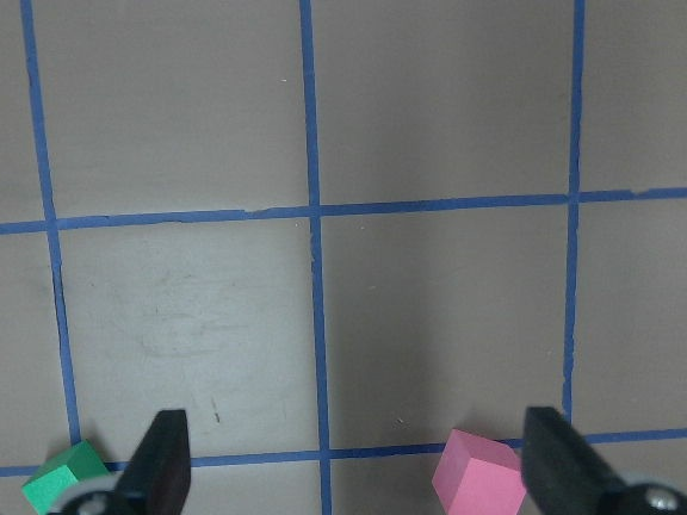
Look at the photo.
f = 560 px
[request] Checking: how far is the green cube at (x=79, y=464) from my camera right now?
[A] 72.1 inches
[B] 19.9 inches
[C] 37.8 inches
[D] 137.5 inches
[reply] B
[request] In gripper terms, how much left/right and up/down until the tool tip points at the green cube at (x=79, y=464)?
[A] 9.1 inches to the right, 7.6 inches up
[B] 9.1 inches to the left, 7.6 inches up
[C] 9.1 inches to the left, 7.6 inches down
[D] 9.1 inches to the right, 7.6 inches down
[reply] C
[request] From where the fingers are now, what move reaches the pink cube at (x=476, y=479)? Give all three directions.
[A] 4.9 inches to the left, 7.8 inches up, 11.7 inches forward
[B] 4.9 inches to the left, 7.8 inches down, 11.7 inches forward
[C] 4.9 inches to the right, 7.8 inches down, 11.7 inches forward
[D] 4.9 inches to the right, 7.8 inches up, 11.7 inches forward
[reply] C
